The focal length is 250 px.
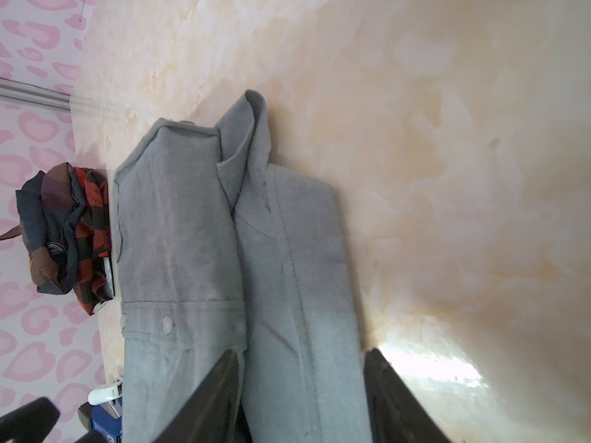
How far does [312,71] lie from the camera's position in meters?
0.14

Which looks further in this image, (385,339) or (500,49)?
(385,339)

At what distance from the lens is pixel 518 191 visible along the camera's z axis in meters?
0.09

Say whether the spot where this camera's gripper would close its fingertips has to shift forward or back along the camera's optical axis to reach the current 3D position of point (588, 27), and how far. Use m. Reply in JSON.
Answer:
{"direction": "back", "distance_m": 0.018}

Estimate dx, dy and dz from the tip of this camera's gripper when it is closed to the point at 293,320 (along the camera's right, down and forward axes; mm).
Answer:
(-2, 6, 56)

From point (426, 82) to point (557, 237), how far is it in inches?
2.89

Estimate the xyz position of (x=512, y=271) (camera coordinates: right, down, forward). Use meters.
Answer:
(0.082, 0.018, 0.092)

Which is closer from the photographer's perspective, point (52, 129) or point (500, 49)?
point (500, 49)

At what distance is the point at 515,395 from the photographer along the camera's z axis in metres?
0.09

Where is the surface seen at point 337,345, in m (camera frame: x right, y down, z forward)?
(0.023, 0.064, 0.136)

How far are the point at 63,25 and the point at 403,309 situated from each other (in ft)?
2.42

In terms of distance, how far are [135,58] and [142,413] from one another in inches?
14.65

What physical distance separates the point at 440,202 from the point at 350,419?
116mm

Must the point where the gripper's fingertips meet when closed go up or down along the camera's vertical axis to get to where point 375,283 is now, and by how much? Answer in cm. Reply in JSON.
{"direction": "up", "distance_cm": 2.1}

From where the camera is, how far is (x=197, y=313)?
155mm

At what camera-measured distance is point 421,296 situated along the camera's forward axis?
0.372 feet

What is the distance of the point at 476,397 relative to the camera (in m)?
0.10

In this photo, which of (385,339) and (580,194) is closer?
(580,194)

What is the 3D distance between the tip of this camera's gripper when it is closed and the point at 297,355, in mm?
61

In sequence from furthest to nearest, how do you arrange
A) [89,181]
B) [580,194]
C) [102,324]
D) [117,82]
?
[102,324] → [89,181] → [117,82] → [580,194]

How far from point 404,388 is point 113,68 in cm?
50.9

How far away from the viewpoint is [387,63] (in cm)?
11.7

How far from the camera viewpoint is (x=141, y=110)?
32.0 centimetres

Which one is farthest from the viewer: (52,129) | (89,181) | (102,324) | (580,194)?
(52,129)

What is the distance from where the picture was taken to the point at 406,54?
4.37 inches

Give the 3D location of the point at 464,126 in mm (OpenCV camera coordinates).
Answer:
(68, -36, 99)

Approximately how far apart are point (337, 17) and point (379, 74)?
41 mm
